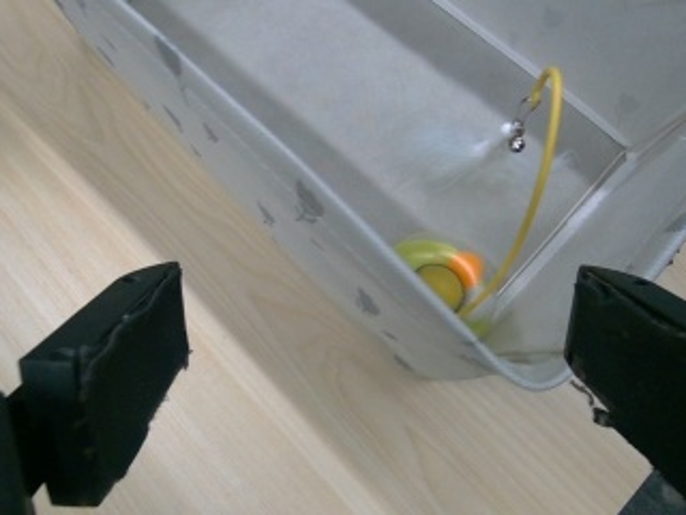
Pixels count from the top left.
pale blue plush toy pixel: pale blue plush toy not visible
